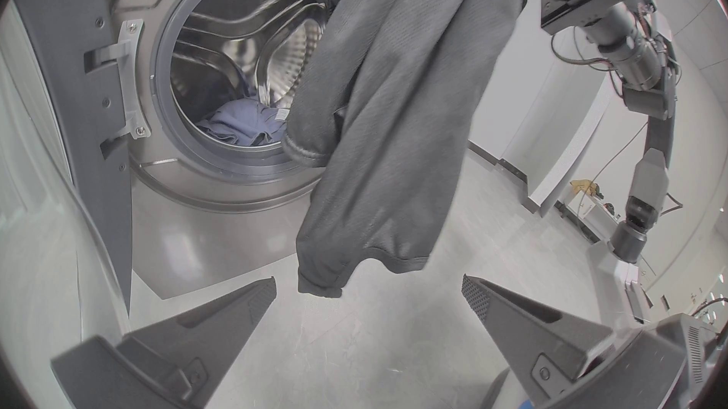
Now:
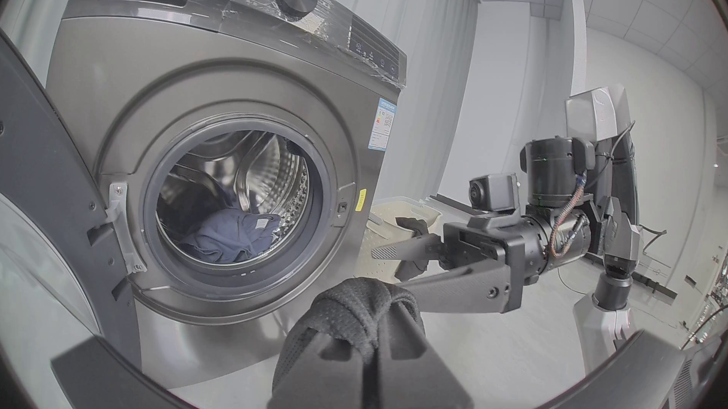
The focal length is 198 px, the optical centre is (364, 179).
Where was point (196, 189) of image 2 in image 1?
[213, 78]
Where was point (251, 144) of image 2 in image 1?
[277, 28]
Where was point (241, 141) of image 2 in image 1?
[265, 25]
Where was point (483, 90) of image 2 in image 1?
[521, 35]
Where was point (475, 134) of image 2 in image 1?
[503, 79]
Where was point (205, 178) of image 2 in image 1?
[225, 63]
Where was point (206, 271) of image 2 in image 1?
[219, 150]
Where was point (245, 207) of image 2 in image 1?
[264, 101]
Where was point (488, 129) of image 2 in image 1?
[518, 77]
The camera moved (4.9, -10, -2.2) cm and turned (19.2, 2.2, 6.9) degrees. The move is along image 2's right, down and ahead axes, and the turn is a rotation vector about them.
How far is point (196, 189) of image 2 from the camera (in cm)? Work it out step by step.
Match in image 1: (213, 78)
Lens distortion: too large to triangulate
Estimated depth ≈ 44.0 cm
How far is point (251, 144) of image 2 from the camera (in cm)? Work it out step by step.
Match in image 1: (277, 28)
Lens distortion: too large to triangulate
Estimated depth ≈ 50.6 cm
